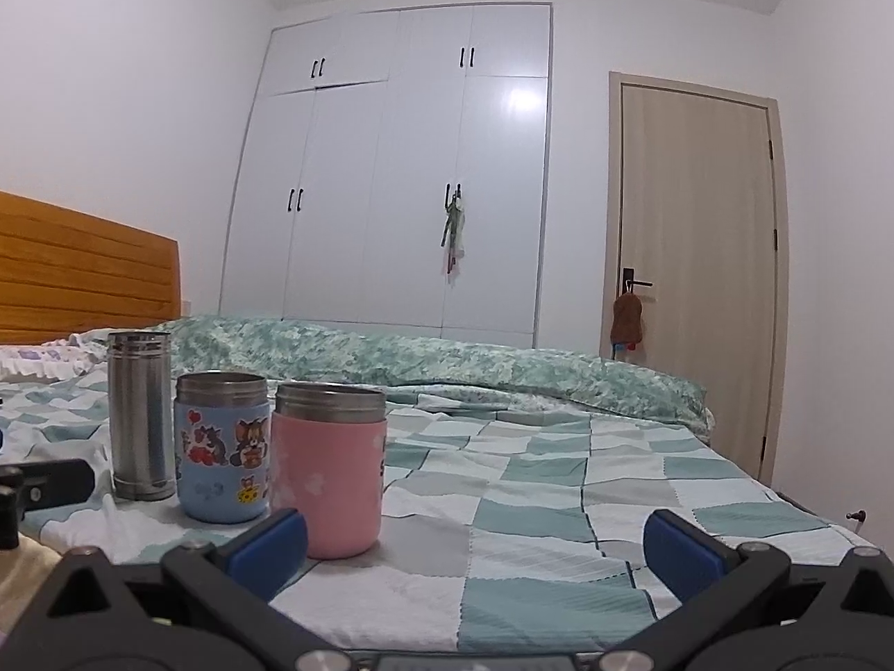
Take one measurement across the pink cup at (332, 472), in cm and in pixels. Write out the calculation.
Physical size ≈ 7.8 cm
Opposite edges: (269, 469), (383, 475)
Size in pixels = √((383 − 269)² + (475 − 469)²) = 114 px
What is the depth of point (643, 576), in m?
0.29
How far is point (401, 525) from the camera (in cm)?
39.7
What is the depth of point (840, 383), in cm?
171.1
